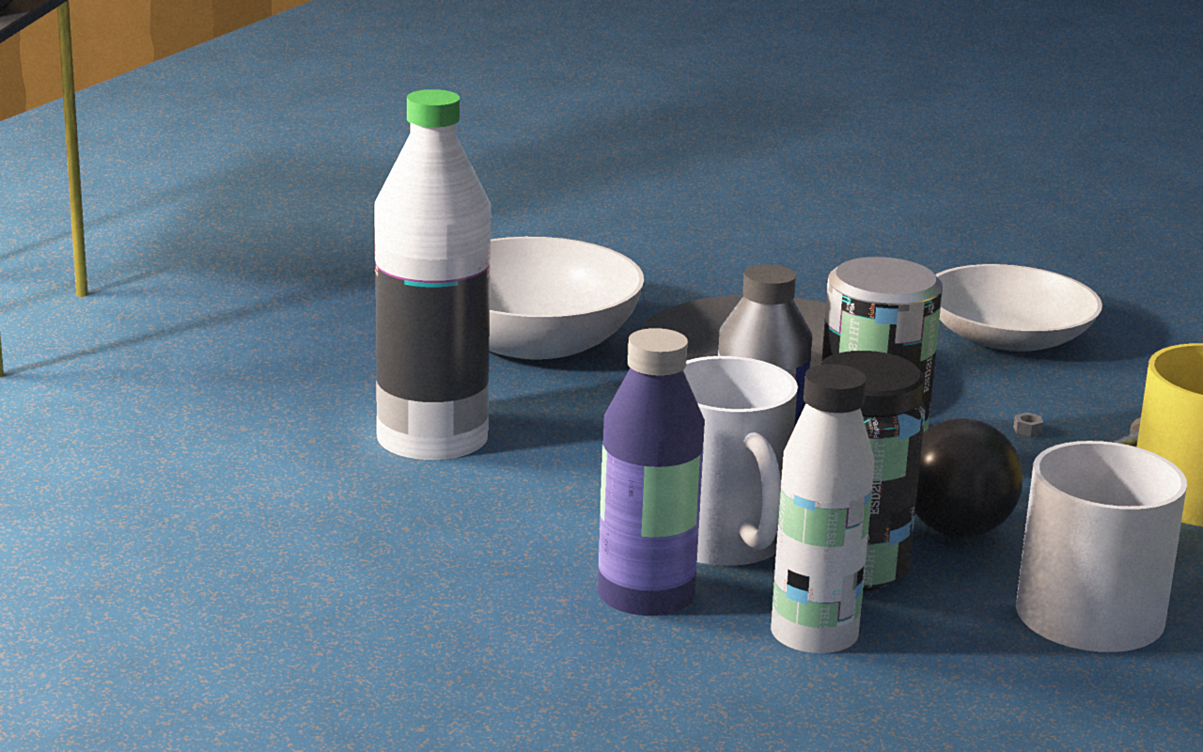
1. How far from the camera would you say the bottle seen at (x=432, y=290) is? Use a full sentence.
The camera's distance to the bottle seen at (x=432, y=290) comes out to 1.29 m.
2. How far is the mug seen at (x=741, y=455) from where the picture was taken? Use a full sentence.
The photo places the mug seen at (x=741, y=455) at a depth of 1.21 m.
3. Quick one: depth of the surface at (x=634, y=539)? Use a full sentence.
Along the camera's viewing axis, the surface at (x=634, y=539) is 1.16 m out.
4. For this photo, is the surface at (x=664, y=371) or the surface at (x=586, y=464) closer to the camera? Use a full sentence.
In the depth comparison of the surface at (x=664, y=371) and the surface at (x=586, y=464), the closer one is the surface at (x=664, y=371).
5. How far away does the surface at (x=76, y=253) sit from the point where this was shot? Use a full sentence.
The range from the camera to the surface at (x=76, y=253) is 1.54 m.
